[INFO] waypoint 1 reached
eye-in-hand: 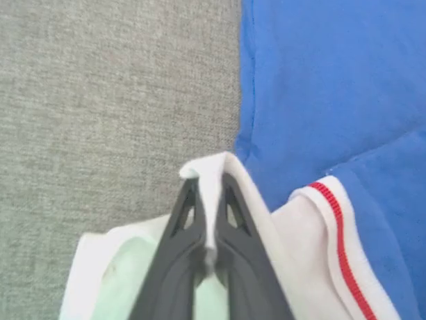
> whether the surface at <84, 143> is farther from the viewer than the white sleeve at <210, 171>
Yes
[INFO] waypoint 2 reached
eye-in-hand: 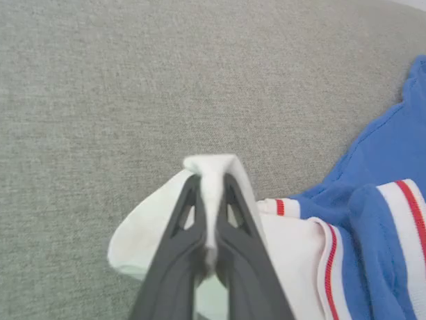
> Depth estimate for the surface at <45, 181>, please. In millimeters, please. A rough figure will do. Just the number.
149
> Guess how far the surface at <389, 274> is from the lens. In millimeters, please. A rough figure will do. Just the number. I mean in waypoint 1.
118
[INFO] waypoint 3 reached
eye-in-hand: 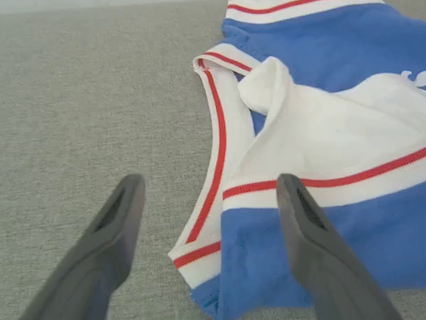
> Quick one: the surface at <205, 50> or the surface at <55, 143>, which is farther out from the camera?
surface at <205, 50>
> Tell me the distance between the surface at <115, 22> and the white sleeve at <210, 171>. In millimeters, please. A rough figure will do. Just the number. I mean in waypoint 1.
76
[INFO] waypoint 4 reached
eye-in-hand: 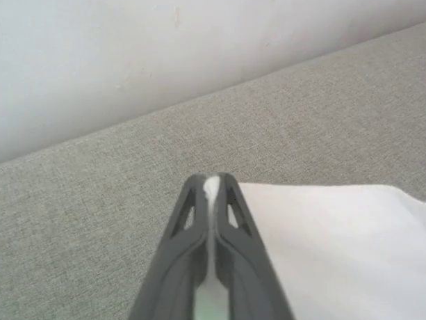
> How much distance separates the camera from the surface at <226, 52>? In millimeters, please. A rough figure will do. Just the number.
371
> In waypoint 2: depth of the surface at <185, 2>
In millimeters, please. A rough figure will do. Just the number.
257
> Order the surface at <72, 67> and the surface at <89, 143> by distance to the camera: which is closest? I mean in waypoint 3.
surface at <89, 143>
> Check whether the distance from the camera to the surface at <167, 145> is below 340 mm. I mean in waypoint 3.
Yes
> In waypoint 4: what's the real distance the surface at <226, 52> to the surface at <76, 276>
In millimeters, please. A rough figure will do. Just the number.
282
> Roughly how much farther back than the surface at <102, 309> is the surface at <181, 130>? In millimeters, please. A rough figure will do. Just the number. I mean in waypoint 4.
74
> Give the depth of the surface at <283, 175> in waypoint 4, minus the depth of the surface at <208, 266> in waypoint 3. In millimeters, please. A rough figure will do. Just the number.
46
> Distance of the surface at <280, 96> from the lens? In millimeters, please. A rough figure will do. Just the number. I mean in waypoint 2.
236
